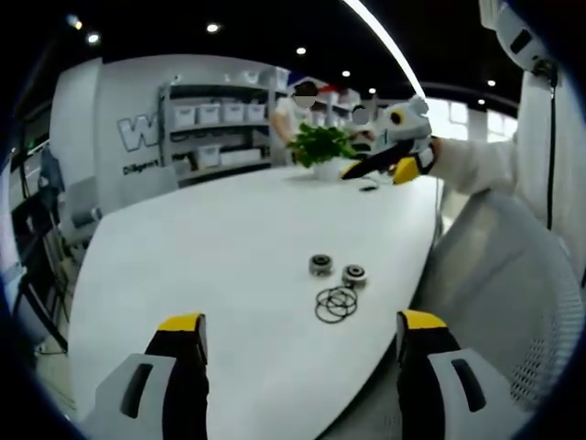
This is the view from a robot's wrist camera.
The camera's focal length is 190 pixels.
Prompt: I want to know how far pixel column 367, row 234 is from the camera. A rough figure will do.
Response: 0.45 m from the camera.

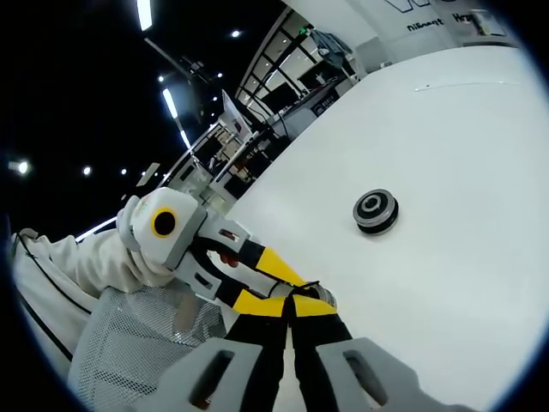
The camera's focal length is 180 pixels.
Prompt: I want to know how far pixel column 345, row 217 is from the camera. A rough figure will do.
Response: 0.19 m from the camera.

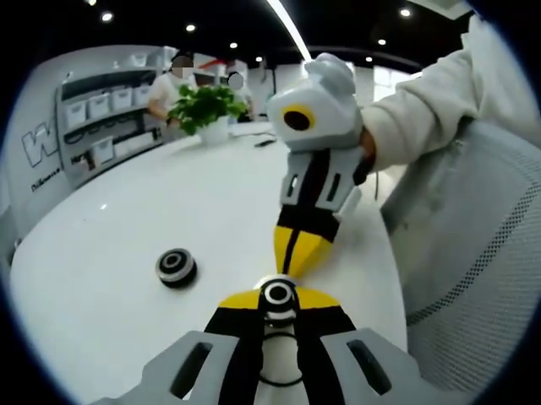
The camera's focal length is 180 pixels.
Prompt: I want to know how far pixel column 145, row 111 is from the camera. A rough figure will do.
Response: 1.92 m from the camera.

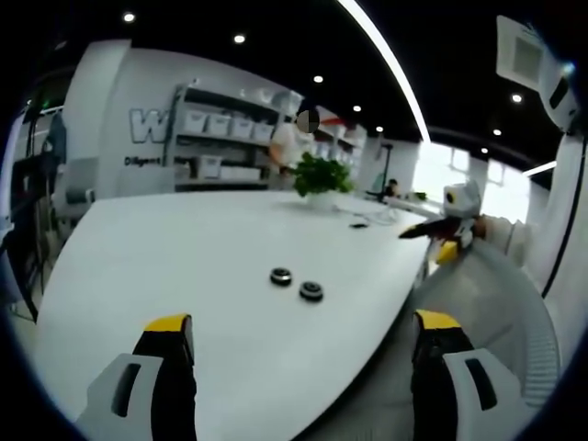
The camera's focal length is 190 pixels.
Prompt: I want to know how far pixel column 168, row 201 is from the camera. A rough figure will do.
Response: 0.80 m from the camera.

